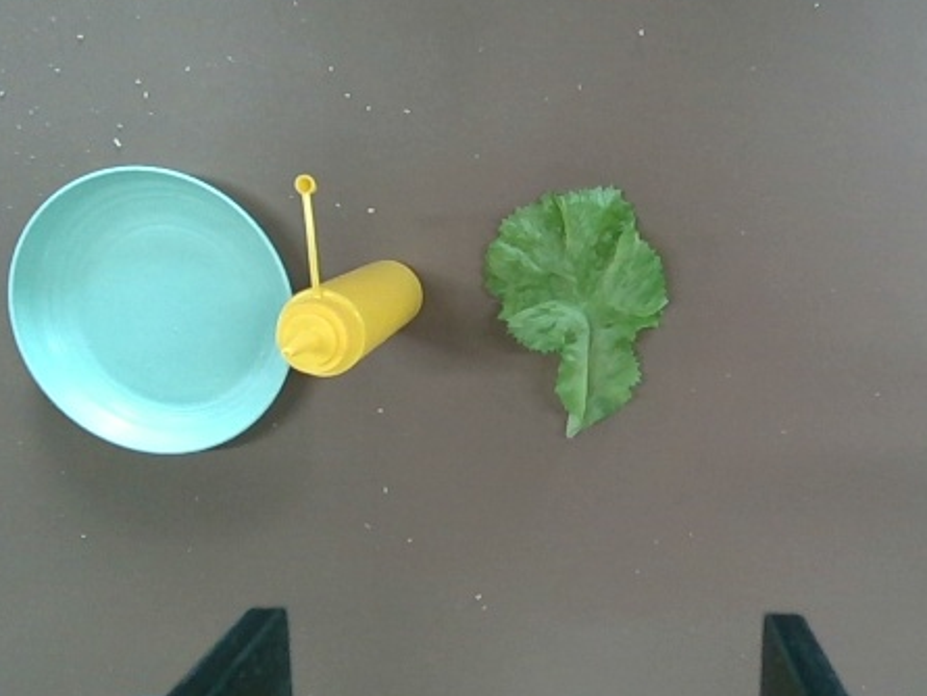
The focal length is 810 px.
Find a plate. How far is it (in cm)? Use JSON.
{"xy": [148, 288], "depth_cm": 56.0}
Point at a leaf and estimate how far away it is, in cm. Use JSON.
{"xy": [573, 274], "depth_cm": 54.3}
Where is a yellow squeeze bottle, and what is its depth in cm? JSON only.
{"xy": [334, 324], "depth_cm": 41.2}
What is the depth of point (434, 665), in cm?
61.6
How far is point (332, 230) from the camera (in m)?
0.552
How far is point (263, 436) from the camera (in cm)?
58.4
